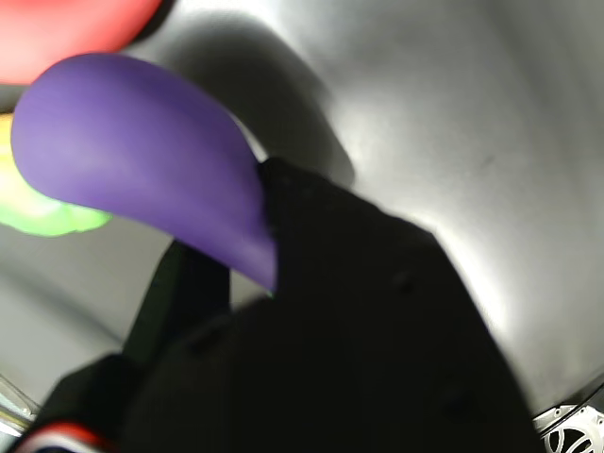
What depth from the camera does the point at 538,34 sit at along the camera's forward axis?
0.375 ft

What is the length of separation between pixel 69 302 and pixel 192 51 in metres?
0.185

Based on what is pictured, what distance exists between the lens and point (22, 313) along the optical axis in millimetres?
251

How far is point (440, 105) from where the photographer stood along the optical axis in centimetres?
13.8

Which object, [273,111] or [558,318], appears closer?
[273,111]

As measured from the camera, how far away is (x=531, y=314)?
0.196m

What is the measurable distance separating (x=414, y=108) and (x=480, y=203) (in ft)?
0.174

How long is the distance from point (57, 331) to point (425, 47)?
0.968 ft

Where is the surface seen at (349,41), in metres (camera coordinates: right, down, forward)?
(0.020, -0.065, 0.128)

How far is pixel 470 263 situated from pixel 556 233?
1.93 inches

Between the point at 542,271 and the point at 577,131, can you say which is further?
the point at 542,271

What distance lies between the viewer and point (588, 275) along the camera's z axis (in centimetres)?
17.6

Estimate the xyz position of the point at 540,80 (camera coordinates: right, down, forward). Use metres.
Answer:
(0.097, -0.058, 0.125)

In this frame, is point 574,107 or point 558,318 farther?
point 558,318

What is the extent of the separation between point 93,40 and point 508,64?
0.148 meters

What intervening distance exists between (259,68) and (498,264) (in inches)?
5.57

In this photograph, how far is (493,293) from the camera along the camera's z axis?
0.189m

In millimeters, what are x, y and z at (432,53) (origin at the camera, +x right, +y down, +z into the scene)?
(50, -63, 127)

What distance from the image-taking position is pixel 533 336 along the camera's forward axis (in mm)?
207

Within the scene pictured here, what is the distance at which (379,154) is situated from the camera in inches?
6.01

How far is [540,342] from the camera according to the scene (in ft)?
0.687
